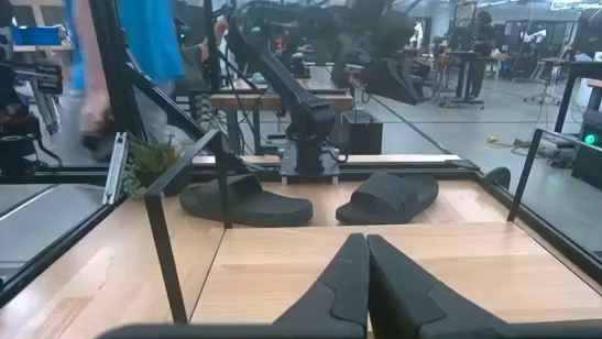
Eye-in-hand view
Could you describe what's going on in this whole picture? A wooden surface with thin black frames holds a pair of dark slide sandals and a small green plant, with dark gripper fingers reaching in from the bottom. Behind it, a black robot arm is mounted at the far edge of the surface. The background is a large workspace with more equipment, and a person in a blue top is on the left.
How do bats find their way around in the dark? Many bats use echolocation, making high-pitched calls and listening for the echoes.
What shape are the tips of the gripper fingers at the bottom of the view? They are angular and taper toward narrow, blunt ends.
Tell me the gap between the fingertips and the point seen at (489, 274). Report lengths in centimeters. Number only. 33.1
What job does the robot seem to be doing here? It seems to be handling or arranging a pair of slide sandals.
